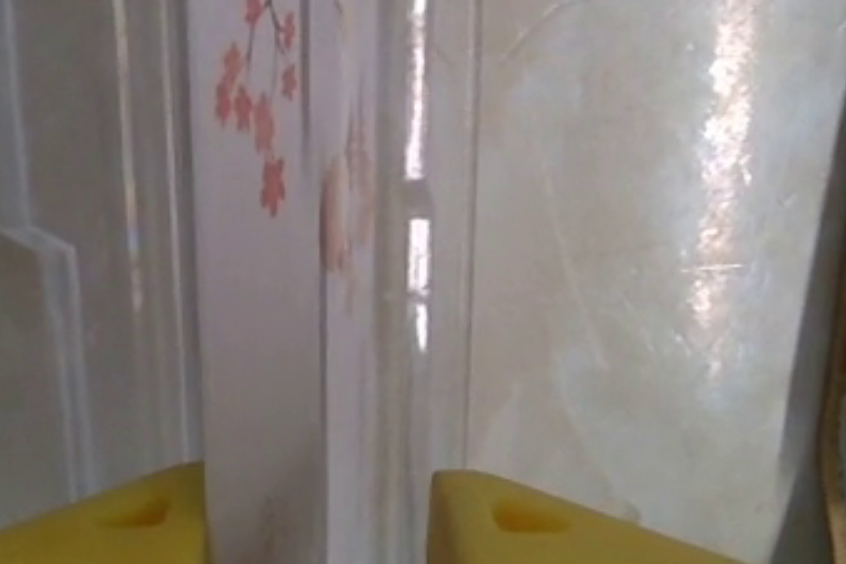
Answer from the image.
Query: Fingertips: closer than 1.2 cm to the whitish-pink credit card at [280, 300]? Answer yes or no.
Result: No
